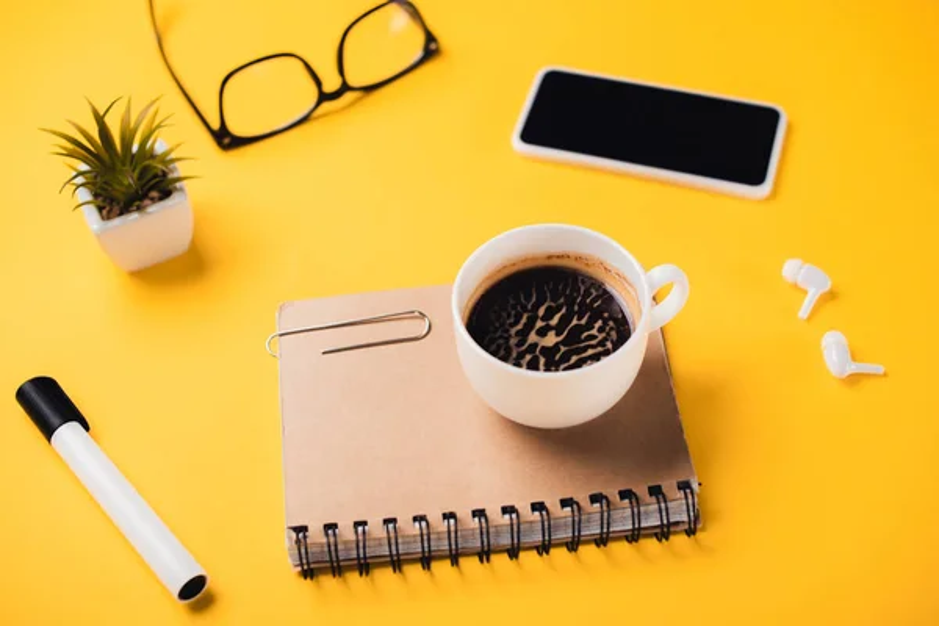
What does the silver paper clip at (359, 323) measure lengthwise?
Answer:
3.2 in
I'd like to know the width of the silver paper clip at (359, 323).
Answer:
0.6 in
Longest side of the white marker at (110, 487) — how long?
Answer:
5.0 in
